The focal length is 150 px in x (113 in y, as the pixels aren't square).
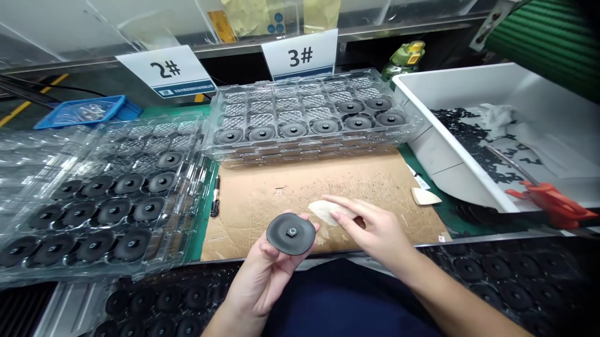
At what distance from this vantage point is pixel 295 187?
1.187 ft

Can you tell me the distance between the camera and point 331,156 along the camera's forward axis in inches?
15.85

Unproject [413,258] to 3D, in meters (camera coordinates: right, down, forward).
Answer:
(0.120, 0.123, 0.149)

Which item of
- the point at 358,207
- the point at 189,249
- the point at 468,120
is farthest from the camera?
the point at 468,120

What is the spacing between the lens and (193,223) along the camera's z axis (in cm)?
32.2

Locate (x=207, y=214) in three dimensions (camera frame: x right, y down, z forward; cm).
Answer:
(-22.0, 14.9, 35.2)

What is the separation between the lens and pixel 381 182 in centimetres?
35.3

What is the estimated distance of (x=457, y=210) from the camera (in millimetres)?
305

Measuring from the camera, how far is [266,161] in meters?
0.384

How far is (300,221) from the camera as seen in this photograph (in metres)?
0.202

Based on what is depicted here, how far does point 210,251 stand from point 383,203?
398mm

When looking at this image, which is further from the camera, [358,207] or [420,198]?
[420,198]

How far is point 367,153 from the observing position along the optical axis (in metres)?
0.400

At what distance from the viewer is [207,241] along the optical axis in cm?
31.0

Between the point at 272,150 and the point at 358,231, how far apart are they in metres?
0.266

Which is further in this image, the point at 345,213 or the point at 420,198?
the point at 420,198

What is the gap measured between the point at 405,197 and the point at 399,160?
0.131m

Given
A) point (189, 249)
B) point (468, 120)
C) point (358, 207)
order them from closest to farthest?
1. point (358, 207)
2. point (189, 249)
3. point (468, 120)

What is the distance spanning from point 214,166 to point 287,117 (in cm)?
27.3

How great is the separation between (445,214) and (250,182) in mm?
456

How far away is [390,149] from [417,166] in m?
0.084

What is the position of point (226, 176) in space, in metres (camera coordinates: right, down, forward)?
(-0.193, 0.030, 0.393)
